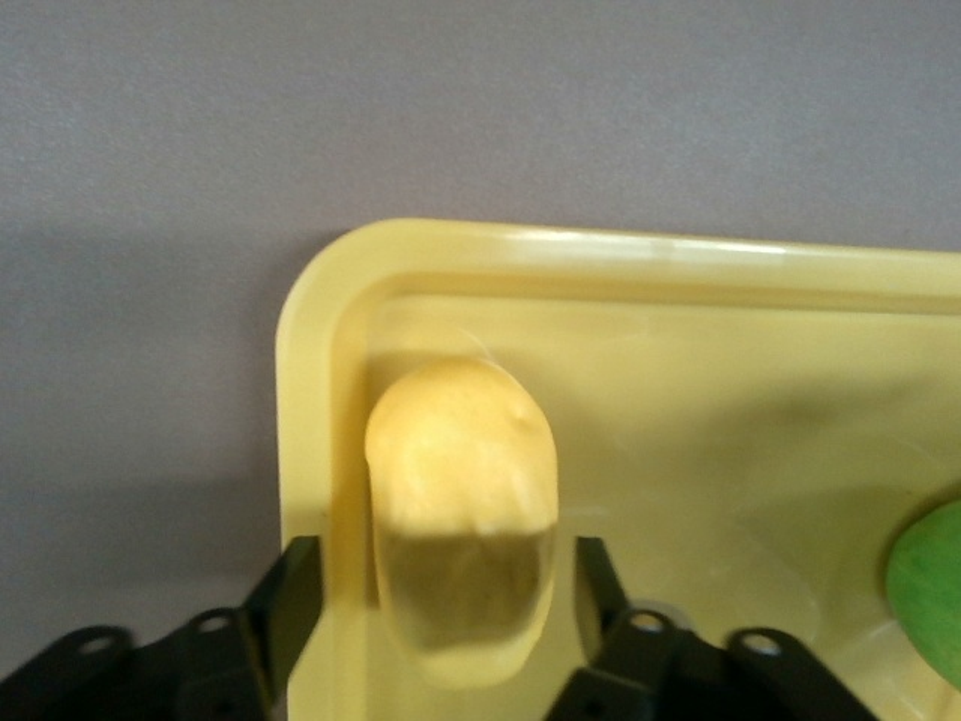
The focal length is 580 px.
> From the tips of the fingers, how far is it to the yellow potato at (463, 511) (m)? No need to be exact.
0.03
